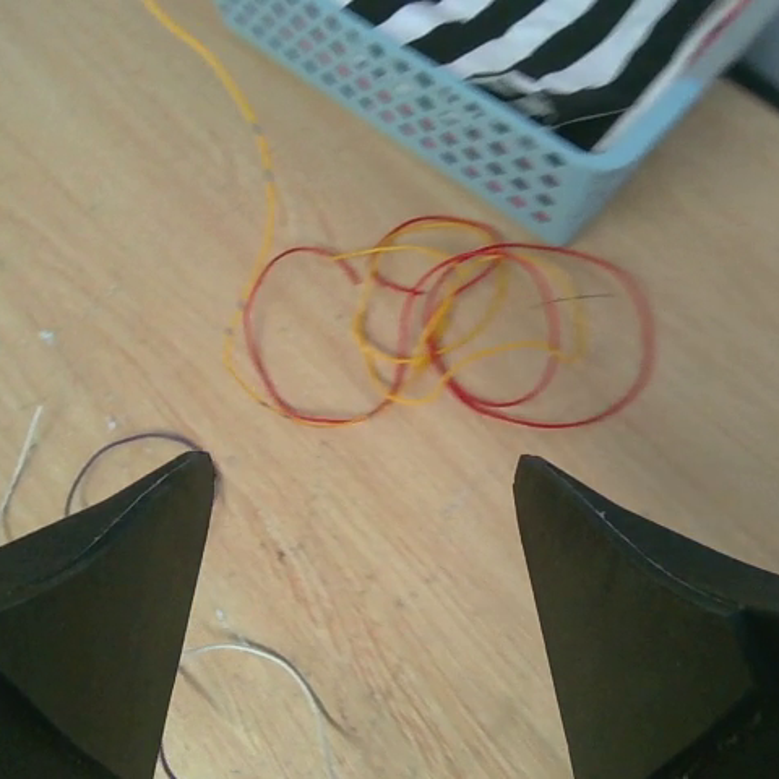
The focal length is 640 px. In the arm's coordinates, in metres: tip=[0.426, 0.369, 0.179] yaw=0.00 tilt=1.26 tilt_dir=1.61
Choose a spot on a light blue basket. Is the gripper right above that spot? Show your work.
Light blue basket: at (549, 185)
Spot straight below the gripper: (411, 559)
Offset right in the image: about 0.070 m
Offset up in the image: about 0.158 m
Image right, in the arm's axes = (cos(yaw), sin(yaw)) = (cos(0.00), sin(0.00)) = (1.000, 0.000)
Image up, in the arm's axes = (-sin(yaw), cos(yaw)) = (0.000, 1.000)
Move = offset right * image right + offset up * image up = 0.070 * (1.000, 0.000) + 0.158 * (0.000, 1.000) = (0.070, 0.158) m
New position = tip + move = (0.426, 0.369) + (0.070, 0.158) = (0.496, 0.527) m
Distance to move = sqrt(0.070^2 + 0.158^2) = 0.173 m
Lined up (within 0.02 m)? 0.173 >= 0.02, so no
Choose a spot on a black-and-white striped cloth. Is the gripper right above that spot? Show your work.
Black-and-white striped cloth: at (570, 64)
Spot straight below the gripper: (411, 559)
Offset right in the image: about 0.086 m
Offset up in the image: about 0.226 m
Image right, in the arm's axes = (cos(yaw), sin(yaw)) = (cos(0.00), sin(0.00)) = (1.000, 0.000)
Image up, in the arm's axes = (-sin(yaw), cos(yaw)) = (0.000, 1.000)
Move = offset right * image right + offset up * image up = 0.086 * (1.000, 0.000) + 0.226 * (0.000, 1.000) = (0.086, 0.226) m
New position = tip + move = (0.426, 0.369) + (0.086, 0.226) = (0.512, 0.595) m
Distance to move = sqrt(0.086^2 + 0.226^2) = 0.242 m
Lined up (within 0.02 m)? 0.242 >= 0.02, so no
